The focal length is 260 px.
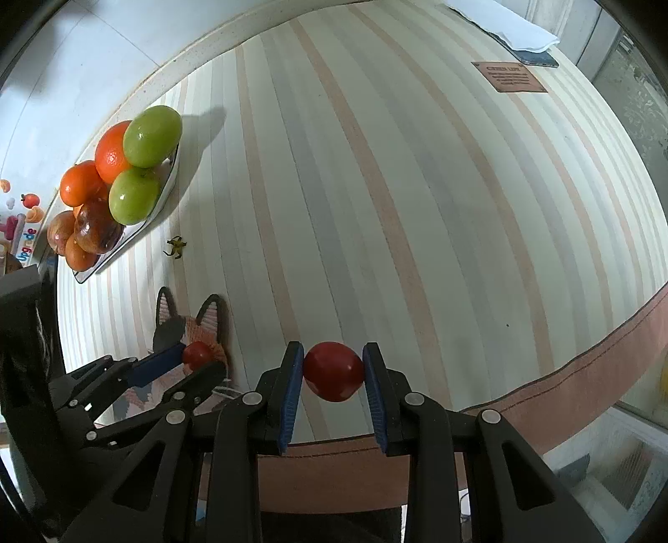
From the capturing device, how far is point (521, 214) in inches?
5.47

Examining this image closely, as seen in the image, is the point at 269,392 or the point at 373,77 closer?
the point at 269,392

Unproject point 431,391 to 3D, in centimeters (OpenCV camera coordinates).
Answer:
(6.4, 6.8, 14.6)

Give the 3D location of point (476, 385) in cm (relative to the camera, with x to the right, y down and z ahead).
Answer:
(9.4, 6.6, 13.9)

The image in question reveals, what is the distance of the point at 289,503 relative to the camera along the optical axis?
159 millimetres

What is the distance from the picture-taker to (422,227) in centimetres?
15.6

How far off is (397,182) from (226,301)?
0.152m

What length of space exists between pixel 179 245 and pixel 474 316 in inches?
9.48

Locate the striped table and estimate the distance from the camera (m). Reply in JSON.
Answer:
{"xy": [418, 188], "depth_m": 0.158}

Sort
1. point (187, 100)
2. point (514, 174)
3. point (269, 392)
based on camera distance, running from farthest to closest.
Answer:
1. point (187, 100)
2. point (514, 174)
3. point (269, 392)

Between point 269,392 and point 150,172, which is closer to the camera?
point 269,392

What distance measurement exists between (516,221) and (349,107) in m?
0.155

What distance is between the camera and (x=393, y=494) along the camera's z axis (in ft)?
0.462

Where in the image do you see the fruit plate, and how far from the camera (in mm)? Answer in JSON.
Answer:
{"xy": [167, 184], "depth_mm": 188}

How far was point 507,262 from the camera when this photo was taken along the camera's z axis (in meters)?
0.140

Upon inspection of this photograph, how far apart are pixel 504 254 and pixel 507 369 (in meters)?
0.076

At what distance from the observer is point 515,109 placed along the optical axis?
140 mm

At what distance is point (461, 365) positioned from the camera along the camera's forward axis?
0.143 m

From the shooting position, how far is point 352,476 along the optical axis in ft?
0.493
